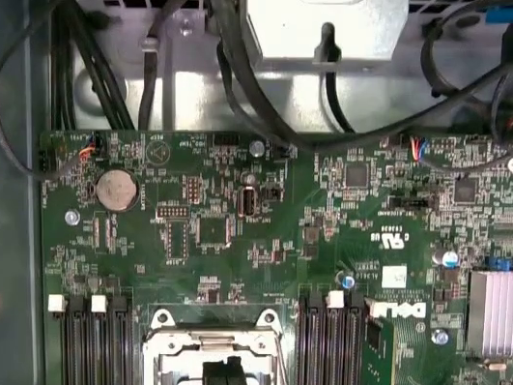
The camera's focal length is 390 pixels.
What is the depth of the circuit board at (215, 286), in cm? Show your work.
True size ≈ 22.5 cm
Opposite edges: (43, 284), (467, 289)
Size in the image = √((467 - 43)² + (289 - 284)²) = 424 px
Depth = focal length × true size / size in the image = 390 × 22.5 / 424 = 20.7 cm
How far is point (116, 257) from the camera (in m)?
0.199
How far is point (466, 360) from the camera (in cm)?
20.6
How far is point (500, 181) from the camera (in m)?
0.199
